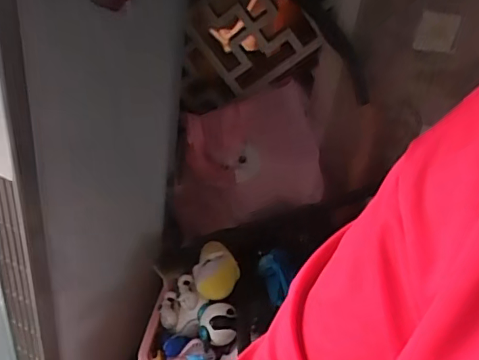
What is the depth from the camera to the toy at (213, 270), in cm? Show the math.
Edge pixels: (216, 241), (216, 300)
True size across the line of sight ≈ 12.9 cm
Size in pixels = 300 - 241 = 59 px
Focal length ≈ 500 px
Distance from the camera = focal length * true size / size in pixels = 500 * 12.9 / 59 = 109.3 cm
